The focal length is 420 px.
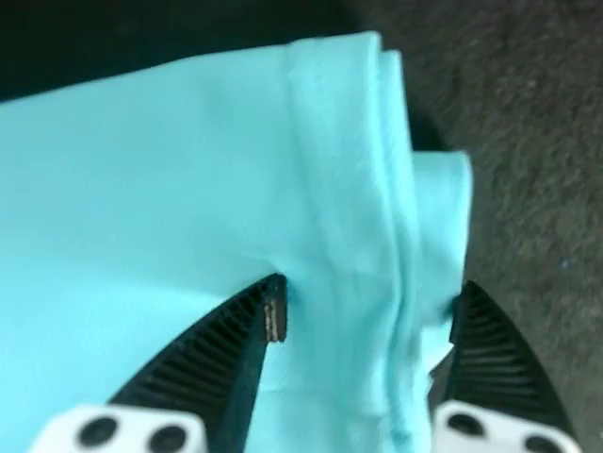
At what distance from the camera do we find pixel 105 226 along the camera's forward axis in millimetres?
127

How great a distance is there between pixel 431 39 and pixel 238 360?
95 mm

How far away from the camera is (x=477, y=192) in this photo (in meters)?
0.129

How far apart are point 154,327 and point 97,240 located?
33mm

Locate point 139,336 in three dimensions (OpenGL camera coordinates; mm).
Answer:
(-55, -35, -138)

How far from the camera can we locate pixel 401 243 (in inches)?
4.64

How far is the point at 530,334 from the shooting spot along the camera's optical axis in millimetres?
151

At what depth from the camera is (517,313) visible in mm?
147

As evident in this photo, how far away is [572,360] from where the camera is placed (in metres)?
0.154

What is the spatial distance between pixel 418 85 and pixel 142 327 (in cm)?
11.2

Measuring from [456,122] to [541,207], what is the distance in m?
0.039

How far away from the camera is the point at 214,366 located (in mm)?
92

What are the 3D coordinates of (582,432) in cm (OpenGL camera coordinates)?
(11.0, -8.2, -17.0)

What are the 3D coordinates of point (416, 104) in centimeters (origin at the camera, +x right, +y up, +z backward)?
(3.0, 3.4, -12.0)

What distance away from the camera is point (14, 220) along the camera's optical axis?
124mm

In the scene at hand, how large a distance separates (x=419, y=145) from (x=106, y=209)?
3.65 inches

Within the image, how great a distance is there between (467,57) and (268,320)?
0.292 ft

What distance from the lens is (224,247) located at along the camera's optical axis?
13.0 centimetres
